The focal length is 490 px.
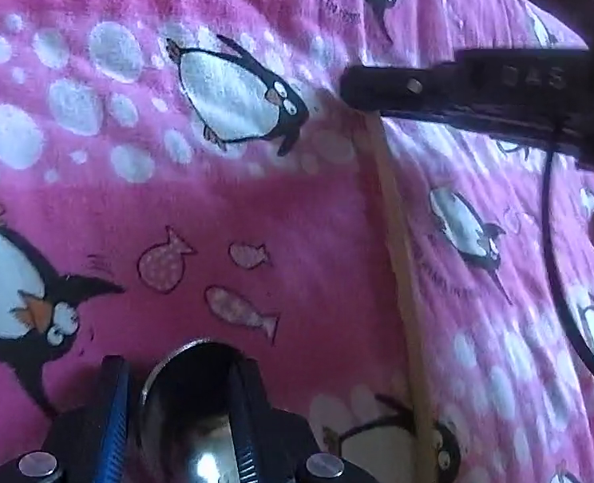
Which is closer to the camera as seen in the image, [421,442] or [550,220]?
[421,442]

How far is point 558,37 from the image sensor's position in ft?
1.138

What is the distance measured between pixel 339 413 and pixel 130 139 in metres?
0.107

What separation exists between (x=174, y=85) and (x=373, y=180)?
85 mm

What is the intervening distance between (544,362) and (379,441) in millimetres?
112

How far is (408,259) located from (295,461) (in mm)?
112

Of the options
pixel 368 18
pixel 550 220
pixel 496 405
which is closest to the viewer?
pixel 496 405

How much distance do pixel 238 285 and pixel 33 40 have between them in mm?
107

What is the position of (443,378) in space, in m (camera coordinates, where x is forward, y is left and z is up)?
(0.170, -0.055, -0.048)

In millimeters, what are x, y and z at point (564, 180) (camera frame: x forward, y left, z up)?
(313, -194, 43)

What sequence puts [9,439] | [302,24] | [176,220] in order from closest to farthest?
[9,439], [176,220], [302,24]

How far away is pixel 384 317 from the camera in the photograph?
168 millimetres

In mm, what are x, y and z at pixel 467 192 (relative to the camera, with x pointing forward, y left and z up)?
(233, -85, 24)

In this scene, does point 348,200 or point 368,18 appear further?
point 368,18

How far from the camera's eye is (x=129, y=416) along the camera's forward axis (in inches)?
4.22

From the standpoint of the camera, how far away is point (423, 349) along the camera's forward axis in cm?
16.7

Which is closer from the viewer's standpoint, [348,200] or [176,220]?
[176,220]

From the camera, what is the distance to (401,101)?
192mm

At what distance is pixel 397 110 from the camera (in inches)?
7.78

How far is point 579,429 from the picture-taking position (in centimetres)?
20.3

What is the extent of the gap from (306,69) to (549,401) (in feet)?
0.606

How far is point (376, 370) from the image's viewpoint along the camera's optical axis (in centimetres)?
15.7

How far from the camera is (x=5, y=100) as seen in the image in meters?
0.129
